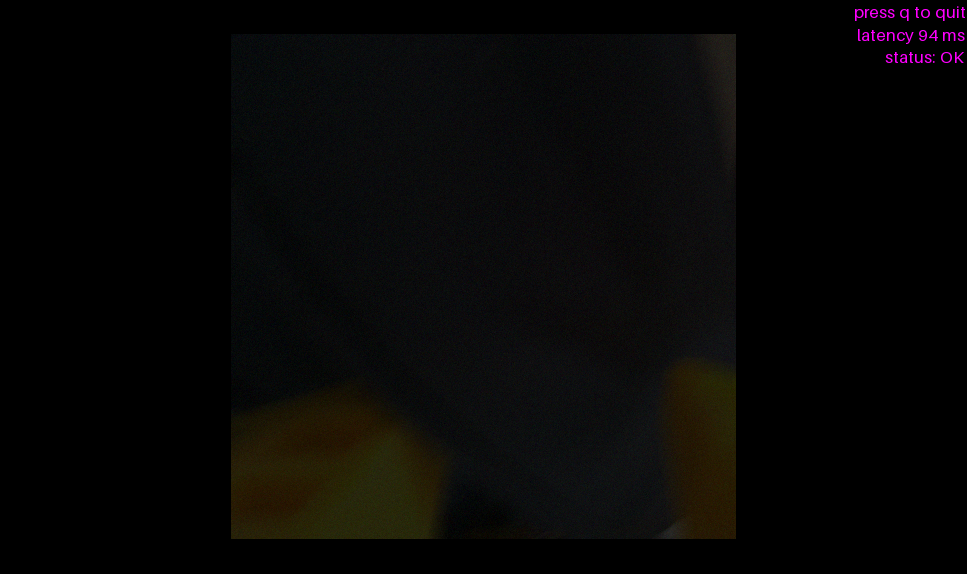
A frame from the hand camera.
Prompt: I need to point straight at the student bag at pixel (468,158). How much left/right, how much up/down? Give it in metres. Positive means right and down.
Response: (-0.013, -0.048)

